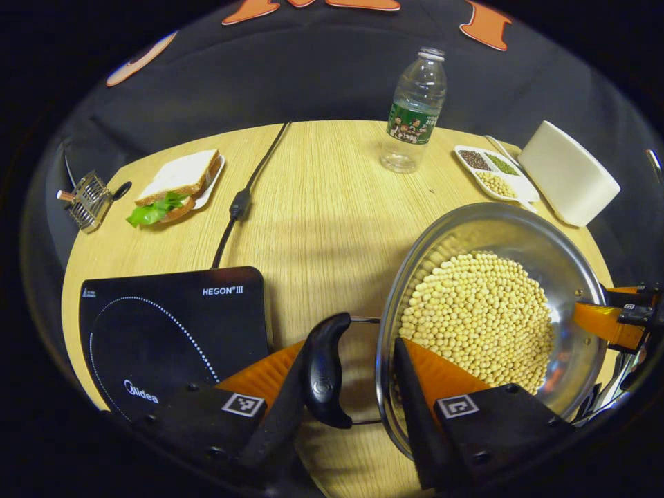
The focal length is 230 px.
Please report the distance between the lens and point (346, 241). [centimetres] 21.9 centimetres.
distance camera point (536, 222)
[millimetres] 149 millimetres.
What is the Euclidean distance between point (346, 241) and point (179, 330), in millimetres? 178 millimetres.
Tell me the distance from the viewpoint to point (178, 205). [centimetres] 21.0 centimetres.
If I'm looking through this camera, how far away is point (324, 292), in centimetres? 18.8 centimetres.
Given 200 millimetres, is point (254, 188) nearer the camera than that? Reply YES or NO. NO.
